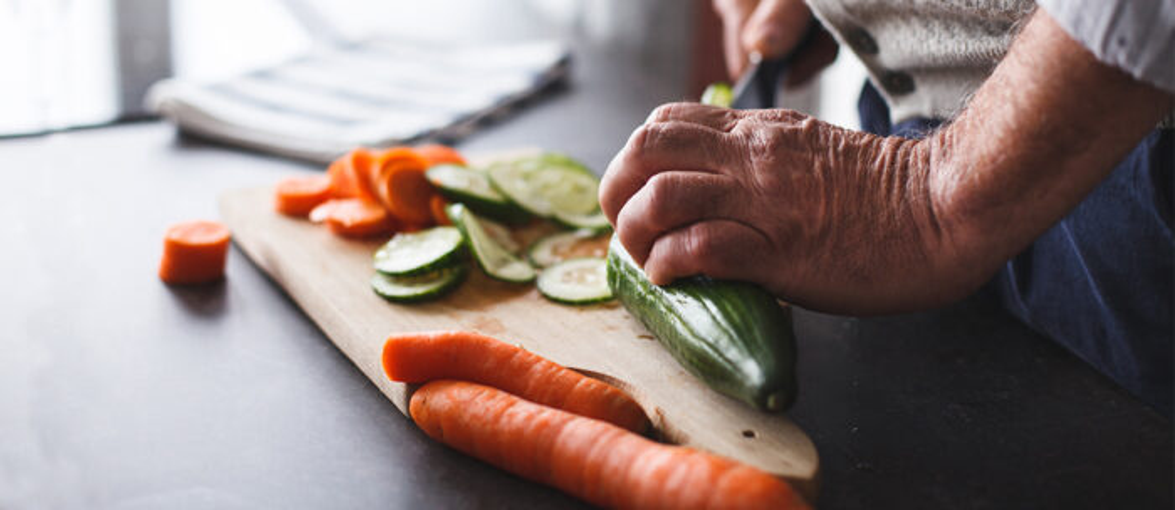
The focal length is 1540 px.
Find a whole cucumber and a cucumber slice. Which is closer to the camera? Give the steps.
Whole cucumber: pixel (715, 331), depth ≈ 59.5 cm
Cucumber slice: pixel (548, 185), depth ≈ 79.4 cm
Comparison: 59.5 < 79.4
Closer: whole cucumber
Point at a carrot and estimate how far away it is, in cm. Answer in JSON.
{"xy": [507, 374], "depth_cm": 61.4}
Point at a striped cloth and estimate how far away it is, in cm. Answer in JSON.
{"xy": [361, 96], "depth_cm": 99.6}
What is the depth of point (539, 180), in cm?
79.6
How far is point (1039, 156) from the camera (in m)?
0.561
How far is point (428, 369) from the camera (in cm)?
61.4
